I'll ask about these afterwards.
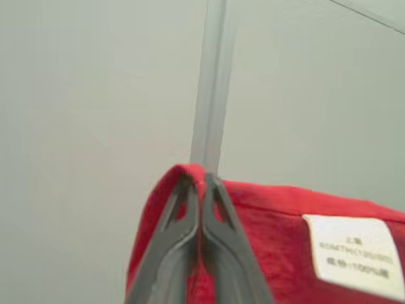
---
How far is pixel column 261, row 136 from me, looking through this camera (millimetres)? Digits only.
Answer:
616
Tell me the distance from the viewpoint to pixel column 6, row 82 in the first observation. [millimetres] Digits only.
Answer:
418
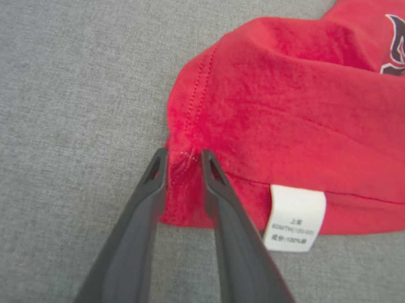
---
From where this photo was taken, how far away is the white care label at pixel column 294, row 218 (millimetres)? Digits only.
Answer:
96
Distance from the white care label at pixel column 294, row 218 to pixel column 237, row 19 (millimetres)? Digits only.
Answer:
140
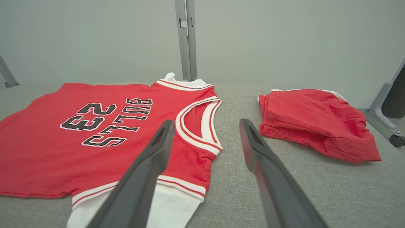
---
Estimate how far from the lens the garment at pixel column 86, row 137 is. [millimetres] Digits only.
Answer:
267
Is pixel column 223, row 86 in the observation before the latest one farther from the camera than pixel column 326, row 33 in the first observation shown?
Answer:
No
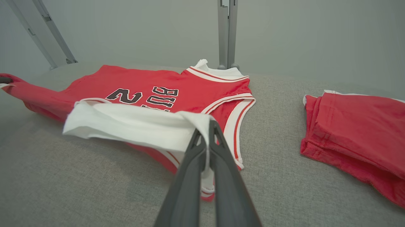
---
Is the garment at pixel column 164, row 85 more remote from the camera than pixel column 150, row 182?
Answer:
Yes
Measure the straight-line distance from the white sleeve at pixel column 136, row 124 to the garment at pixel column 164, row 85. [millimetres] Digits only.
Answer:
241
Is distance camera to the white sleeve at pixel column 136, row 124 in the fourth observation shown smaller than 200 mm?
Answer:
Yes
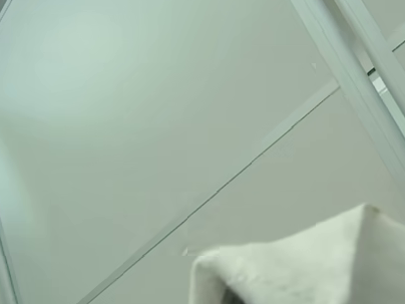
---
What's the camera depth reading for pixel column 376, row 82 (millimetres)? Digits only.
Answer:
595
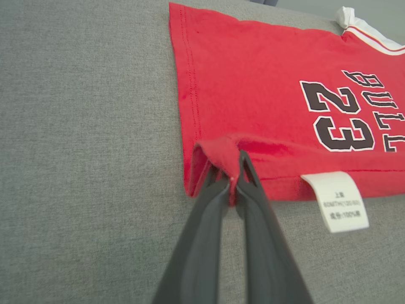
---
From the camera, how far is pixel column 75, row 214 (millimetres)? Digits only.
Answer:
149
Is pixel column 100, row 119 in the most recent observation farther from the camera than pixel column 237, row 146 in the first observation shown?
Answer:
No
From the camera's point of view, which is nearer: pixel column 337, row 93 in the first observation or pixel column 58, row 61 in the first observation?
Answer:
pixel column 58, row 61 in the first observation
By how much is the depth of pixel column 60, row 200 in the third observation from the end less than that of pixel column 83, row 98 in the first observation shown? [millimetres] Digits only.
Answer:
287
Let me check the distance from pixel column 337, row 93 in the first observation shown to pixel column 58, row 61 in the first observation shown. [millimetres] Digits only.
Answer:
565
